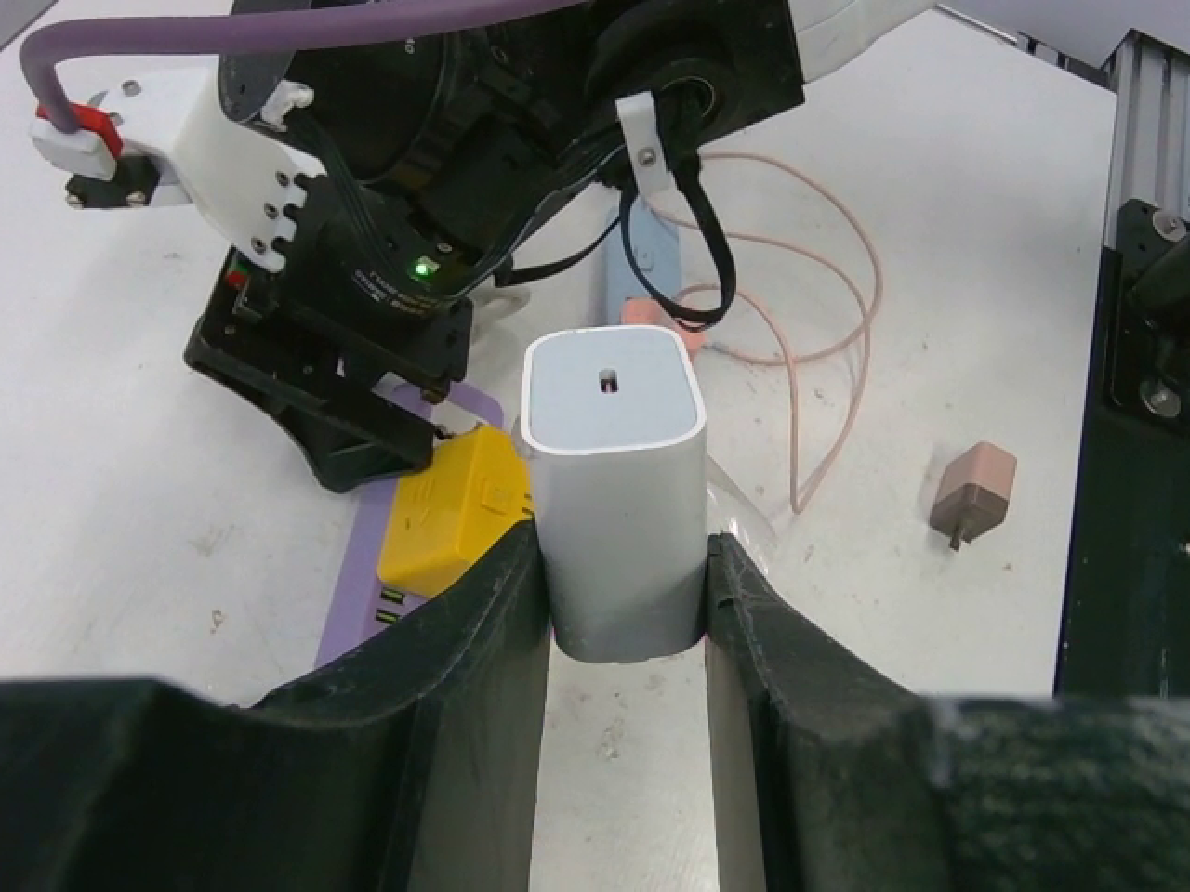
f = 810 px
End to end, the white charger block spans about 6 centimeters.
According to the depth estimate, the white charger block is 12 centimeters from the camera.
